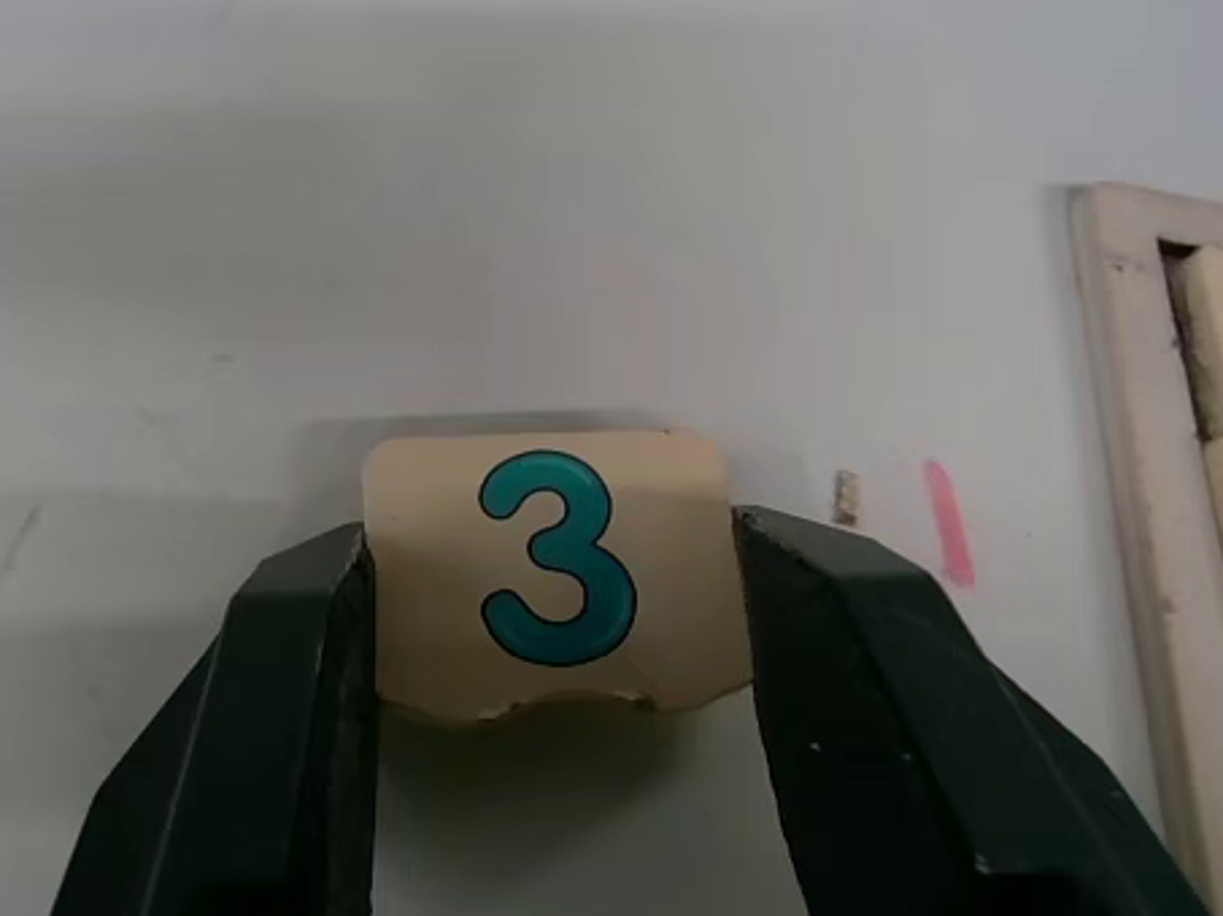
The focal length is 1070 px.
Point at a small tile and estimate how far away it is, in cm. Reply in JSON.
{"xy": [549, 574], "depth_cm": 9.7}
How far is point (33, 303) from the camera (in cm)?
11.7
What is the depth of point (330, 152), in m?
0.131
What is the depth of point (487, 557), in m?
0.098
